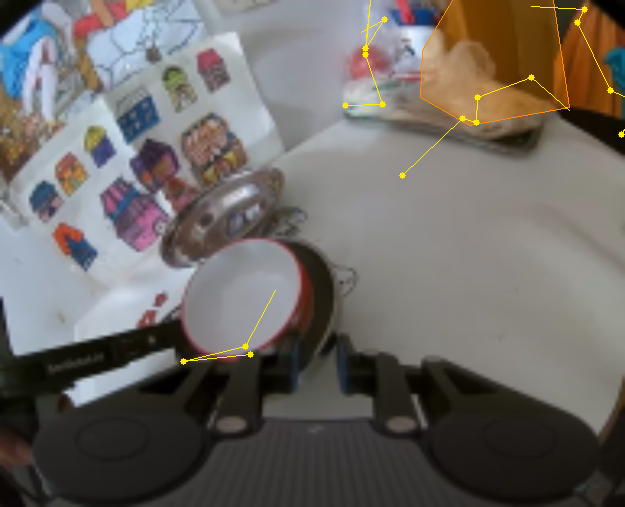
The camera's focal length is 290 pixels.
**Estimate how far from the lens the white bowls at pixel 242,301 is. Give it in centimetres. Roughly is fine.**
17

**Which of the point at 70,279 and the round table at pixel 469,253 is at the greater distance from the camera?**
point at 70,279

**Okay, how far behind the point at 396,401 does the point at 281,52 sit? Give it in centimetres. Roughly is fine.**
27

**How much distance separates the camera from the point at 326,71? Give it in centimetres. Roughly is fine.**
39

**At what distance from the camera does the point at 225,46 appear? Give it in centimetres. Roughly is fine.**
28

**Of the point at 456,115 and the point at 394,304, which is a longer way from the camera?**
point at 456,115

